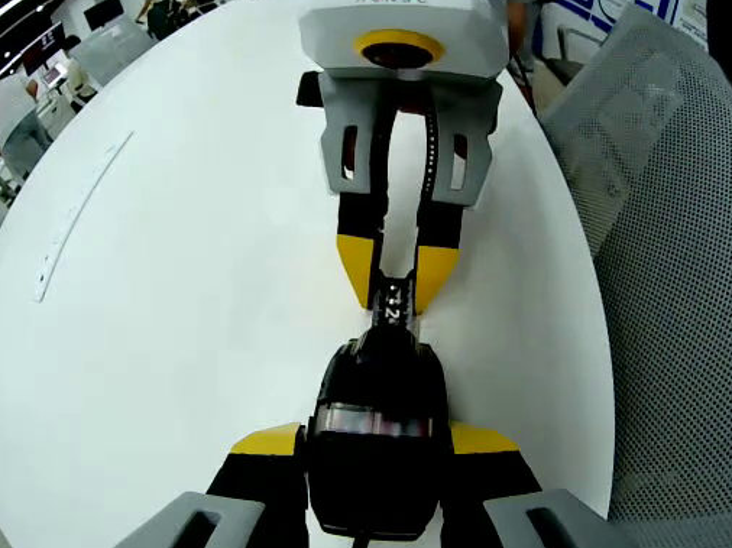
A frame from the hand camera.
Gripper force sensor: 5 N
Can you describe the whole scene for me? Two grippers with yellow-tipped fingers meet over a white table, with a black object held between them. A long, thin white strip lies on the left of the table, and a grey mesh surface is on the right. Part of a room with people and screens shows in the background at the top left.
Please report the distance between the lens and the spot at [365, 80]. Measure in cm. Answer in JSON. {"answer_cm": 13.2}
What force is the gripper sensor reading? The gripper force sensor reads 5 N.
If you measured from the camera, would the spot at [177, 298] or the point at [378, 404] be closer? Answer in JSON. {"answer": "point at [378, 404]"}
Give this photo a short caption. Two grippers holding a black object
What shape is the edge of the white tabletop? Curved
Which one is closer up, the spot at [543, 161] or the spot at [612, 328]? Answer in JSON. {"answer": "spot at [612, 328]"}
